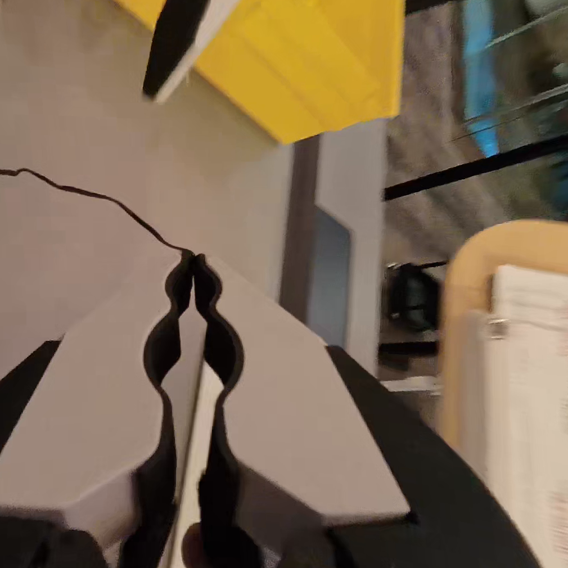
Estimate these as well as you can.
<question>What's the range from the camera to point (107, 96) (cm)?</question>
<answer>Approximately 28.7 cm</answer>
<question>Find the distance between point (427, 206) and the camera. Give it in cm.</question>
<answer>Approximately 289.8 cm</answer>
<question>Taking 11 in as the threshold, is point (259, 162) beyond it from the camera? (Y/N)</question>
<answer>Y</answer>
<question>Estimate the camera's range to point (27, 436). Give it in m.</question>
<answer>Approximately 0.065 m</answer>
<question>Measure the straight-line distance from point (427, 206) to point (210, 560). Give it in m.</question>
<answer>Approximately 2.826 m</answer>
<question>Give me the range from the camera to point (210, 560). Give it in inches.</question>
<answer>Approximately 10.1 in</answer>
